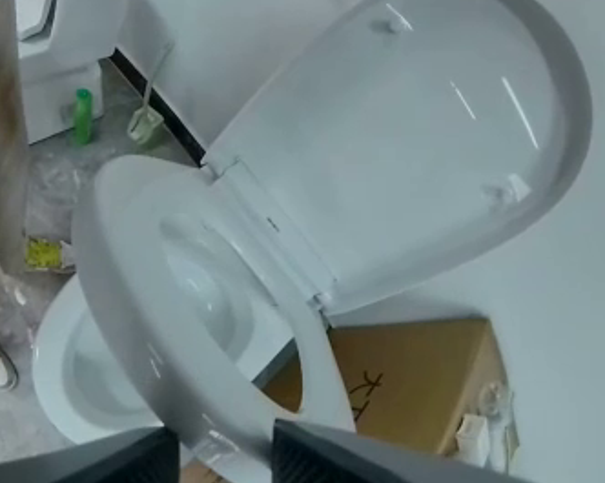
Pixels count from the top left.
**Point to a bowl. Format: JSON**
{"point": [62, 370]}

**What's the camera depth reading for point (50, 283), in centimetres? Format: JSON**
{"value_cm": 57.0}

